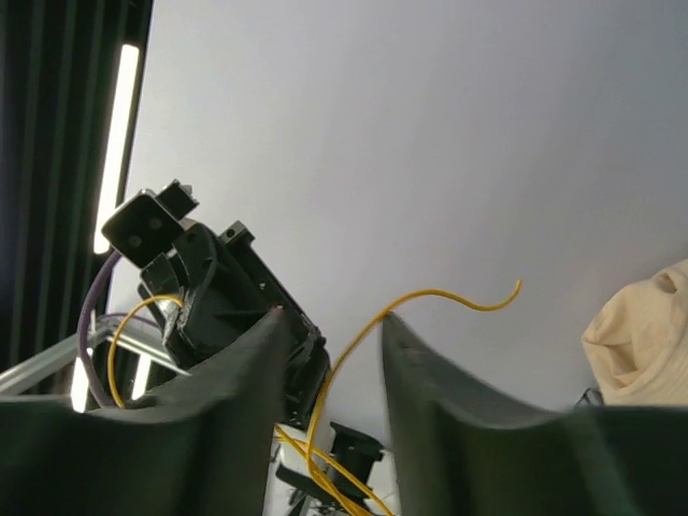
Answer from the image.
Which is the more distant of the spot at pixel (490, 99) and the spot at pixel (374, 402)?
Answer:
spot at pixel (374, 402)
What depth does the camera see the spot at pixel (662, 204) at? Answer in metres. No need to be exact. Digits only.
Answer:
0.61
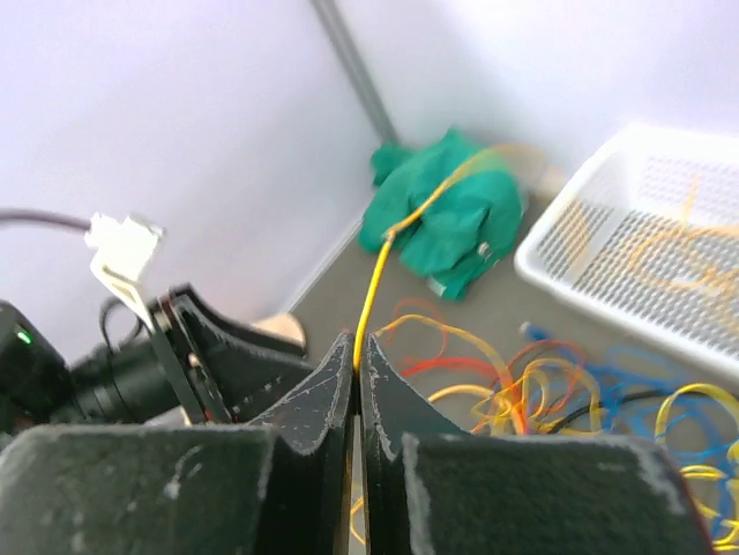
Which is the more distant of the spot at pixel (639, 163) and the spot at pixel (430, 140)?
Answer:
spot at pixel (430, 140)
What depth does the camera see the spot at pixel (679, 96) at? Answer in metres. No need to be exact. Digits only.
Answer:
0.53
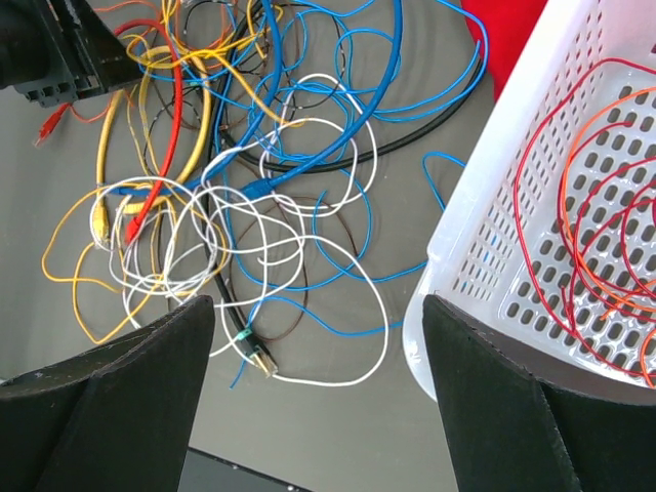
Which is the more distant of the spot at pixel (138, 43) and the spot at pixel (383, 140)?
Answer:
spot at pixel (138, 43)
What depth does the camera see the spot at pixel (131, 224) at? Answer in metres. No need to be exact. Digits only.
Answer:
0.39
